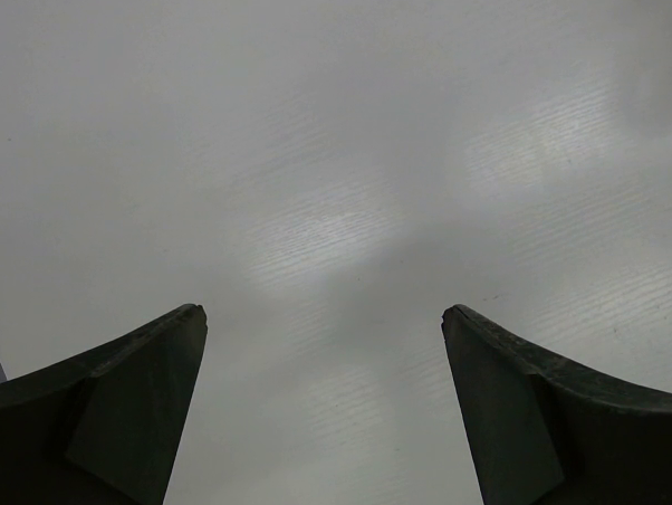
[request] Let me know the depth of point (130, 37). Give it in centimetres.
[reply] 31.4
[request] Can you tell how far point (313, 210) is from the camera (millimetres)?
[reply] 303
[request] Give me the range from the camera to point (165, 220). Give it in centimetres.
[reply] 31.4
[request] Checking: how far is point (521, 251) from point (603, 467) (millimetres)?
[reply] 246
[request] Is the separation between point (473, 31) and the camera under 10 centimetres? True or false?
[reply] false
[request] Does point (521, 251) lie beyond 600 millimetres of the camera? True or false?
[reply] false
